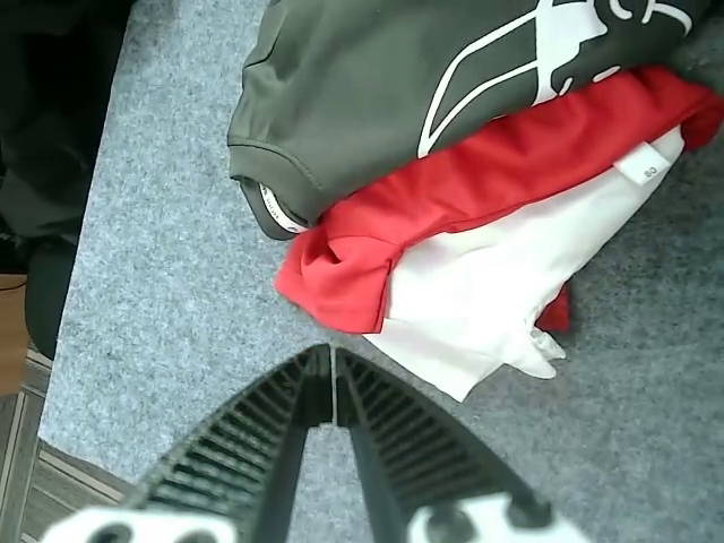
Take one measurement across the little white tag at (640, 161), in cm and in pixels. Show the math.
Real size ≈ 1.5 cm
Opposite edges: (633, 150), (653, 179)
Apparent size = √((653 − 633)² + (179 − 150)²) = 35 px
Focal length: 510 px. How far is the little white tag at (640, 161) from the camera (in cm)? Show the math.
Depth = focal length × real size / apparent size = 510 × 1.5 / 35 = 21.9 cm
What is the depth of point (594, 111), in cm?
21.5
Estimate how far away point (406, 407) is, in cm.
10.5
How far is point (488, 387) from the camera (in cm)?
28.4
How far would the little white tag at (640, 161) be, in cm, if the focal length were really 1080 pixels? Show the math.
Depth = focal length × real size / apparent size = 1080 × 1.5 / 35 = 46.3 cm
